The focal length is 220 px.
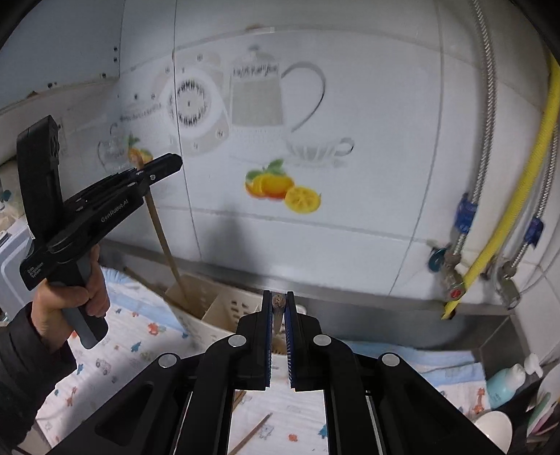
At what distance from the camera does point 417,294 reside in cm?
30.3

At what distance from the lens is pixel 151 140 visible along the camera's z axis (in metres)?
0.284

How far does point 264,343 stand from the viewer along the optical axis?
75mm

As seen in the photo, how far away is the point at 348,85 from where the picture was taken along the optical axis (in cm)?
19.5

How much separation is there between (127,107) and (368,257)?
1.442 ft

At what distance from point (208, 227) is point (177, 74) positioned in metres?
0.238

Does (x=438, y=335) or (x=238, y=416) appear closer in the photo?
(x=238, y=416)

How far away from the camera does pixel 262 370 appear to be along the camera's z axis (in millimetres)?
62

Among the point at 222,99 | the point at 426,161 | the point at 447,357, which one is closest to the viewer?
the point at 426,161

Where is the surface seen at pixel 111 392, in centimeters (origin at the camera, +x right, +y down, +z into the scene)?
(-30.1, 28.9, 22.7)

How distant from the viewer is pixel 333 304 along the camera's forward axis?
0.331 meters

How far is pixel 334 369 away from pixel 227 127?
27.0 cm

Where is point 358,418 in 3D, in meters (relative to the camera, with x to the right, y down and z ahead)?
(0.020, 0.047, 0.038)

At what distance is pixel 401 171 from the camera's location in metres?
0.226

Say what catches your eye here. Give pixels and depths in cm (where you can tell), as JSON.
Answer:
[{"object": "ribbed yellow hose", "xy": [522, 184]}, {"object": "soft cloth", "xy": [130, 343], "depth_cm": 32.9}, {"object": "glossy white wall tiles", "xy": [367, 115], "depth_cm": 20.7}, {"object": "holder", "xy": [217, 310], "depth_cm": 30.3}]

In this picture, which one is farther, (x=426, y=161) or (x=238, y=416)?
(x=238, y=416)

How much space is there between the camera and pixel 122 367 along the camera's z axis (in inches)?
11.03

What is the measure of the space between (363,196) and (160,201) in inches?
12.39
